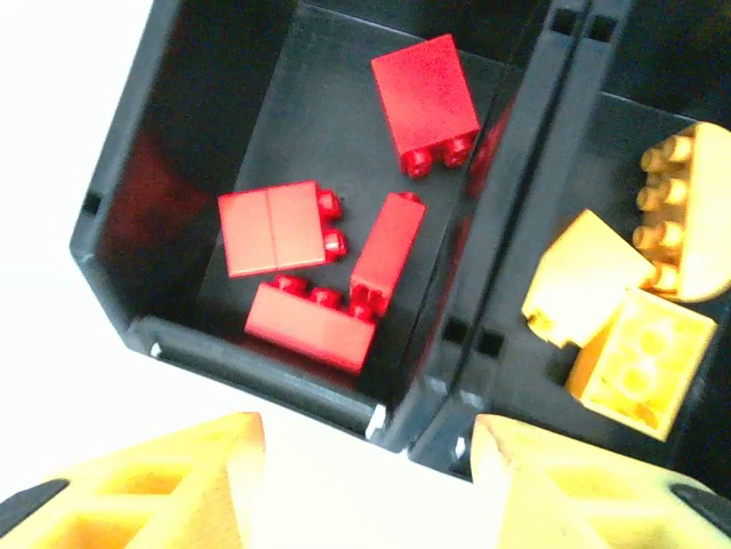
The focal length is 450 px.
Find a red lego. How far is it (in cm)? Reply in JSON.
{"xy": [419, 79], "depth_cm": 17.2}
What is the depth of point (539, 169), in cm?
12.0
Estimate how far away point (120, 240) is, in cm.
14.3
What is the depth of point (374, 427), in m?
0.163
